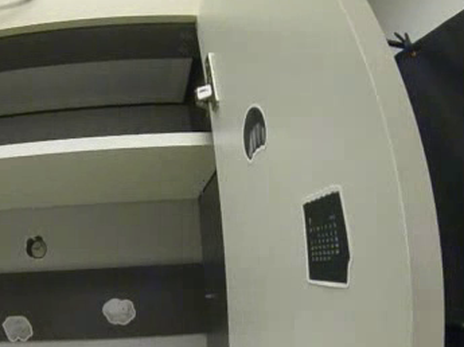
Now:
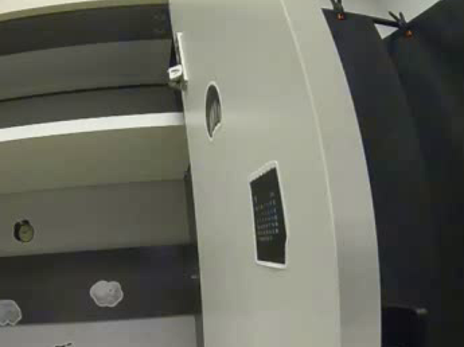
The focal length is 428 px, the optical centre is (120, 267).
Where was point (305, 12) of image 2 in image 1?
[374, 40]
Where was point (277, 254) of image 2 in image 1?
[337, 274]
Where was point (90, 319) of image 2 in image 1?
[102, 337]
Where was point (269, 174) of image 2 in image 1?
[330, 197]
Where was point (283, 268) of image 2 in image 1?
[344, 287]
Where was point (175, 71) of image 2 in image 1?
[204, 91]
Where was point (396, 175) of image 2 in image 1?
hidden
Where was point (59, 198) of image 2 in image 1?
[73, 214]
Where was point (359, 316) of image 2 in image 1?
[426, 332]
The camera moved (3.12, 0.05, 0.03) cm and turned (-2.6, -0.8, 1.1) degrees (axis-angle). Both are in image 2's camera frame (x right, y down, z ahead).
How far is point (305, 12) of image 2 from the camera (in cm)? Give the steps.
In image 1: (374, 40)
Lens distortion: too large to triangulate
Estimated depth ≈ 11.3 cm
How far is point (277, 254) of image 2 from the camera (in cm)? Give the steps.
In image 1: (337, 274)
Lens distortion: too large to triangulate
Estimated depth ≈ 16.7 cm
